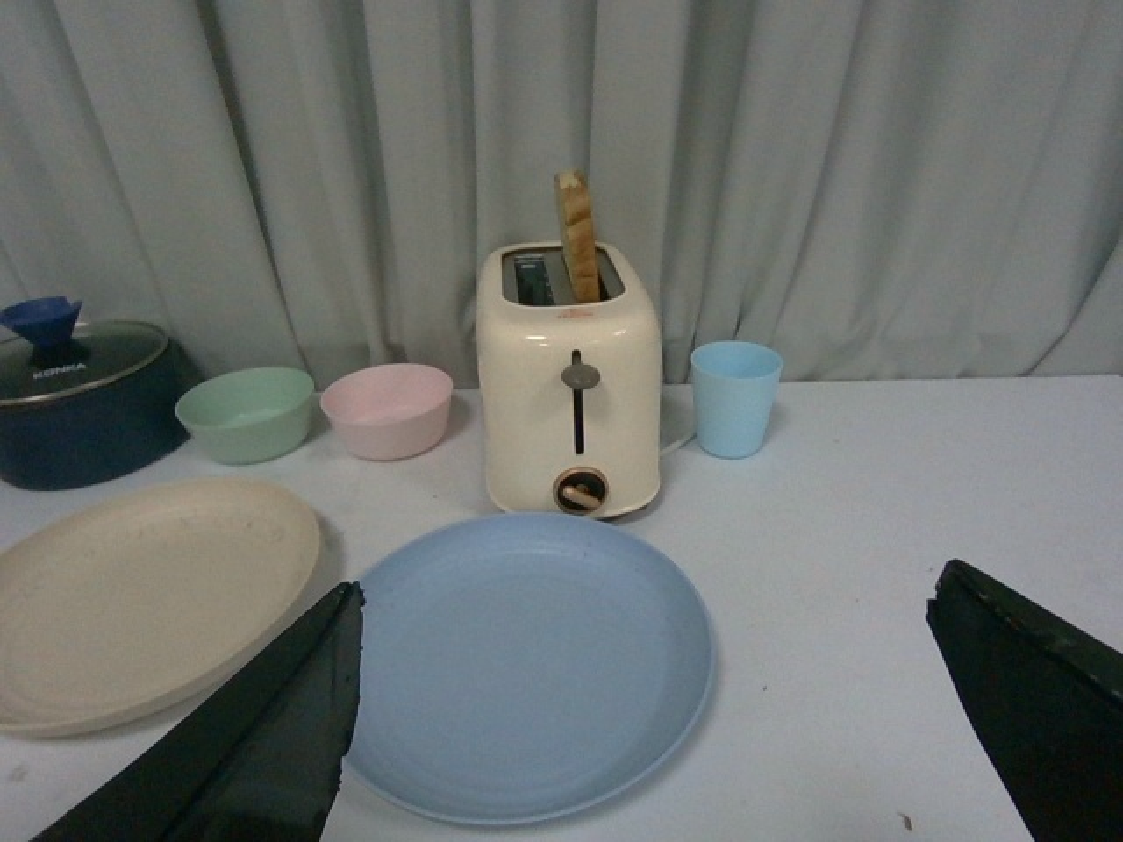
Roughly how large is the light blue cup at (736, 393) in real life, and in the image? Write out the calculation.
Physical span ≈ 10.6 cm
Edges: (736, 341), (736, 456)
Apparent span = 456 − 341 = 115 px
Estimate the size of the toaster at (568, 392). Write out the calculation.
Physical span ≈ 17.2 cm
Edges: (568, 283), (568, 513)
Apparent span = 513 − 283 = 230 px
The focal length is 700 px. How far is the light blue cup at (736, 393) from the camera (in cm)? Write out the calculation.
Distance = focal length × physical span ÷ apparent span = 700 × 10.6 ÷ 115 = 64.5 cm
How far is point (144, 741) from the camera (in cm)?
37.9
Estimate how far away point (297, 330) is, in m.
0.692
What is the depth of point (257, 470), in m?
0.612
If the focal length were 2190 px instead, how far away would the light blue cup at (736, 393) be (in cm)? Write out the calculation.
Distance = focal length × physical span ÷ apparent span = 2190 × 10.6 ÷ 115 = 201.9 cm
